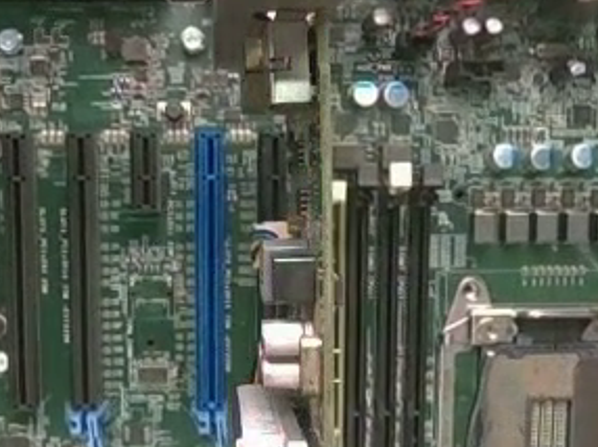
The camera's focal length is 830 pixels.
Q1. quick q: the surface at (176, 189) under 50 centimeters from the cam?
(a) No
(b) Yes
A1. b

Q2. Tell me the distance from the camera to the surface at (147, 247).
(a) 26.8 centimeters
(b) 41.6 centimeters
(c) 64.5 centimeters
A2. a

Q3. What's the z-distance of the surface at (120, 13) from the camera?
(a) 26.3 centimeters
(b) 53.4 centimeters
A3. a

Q4. i need the depth for the surface at (172, 201)
(a) 37.6 centimeters
(b) 19.1 centimeters
(c) 52.7 centimeters
(d) 26.8 centimeters
A4. d

Q5. dist the surface at (580, 92) to the surface at (176, 189)?
(a) 25.0 centimeters
(b) 13.8 centimeters
A5. b

Q6. Is the surface at (580, 92) more distant from the camera than 18 centimeters?
(a) No
(b) Yes
A6. b

Q7. Checking: how far is the surface at (479, 199) from my camera right now?
(a) 41.6 centimeters
(b) 18.9 centimeters
(c) 12.7 centimeters
(d) 28.0 centimeters
A7. d

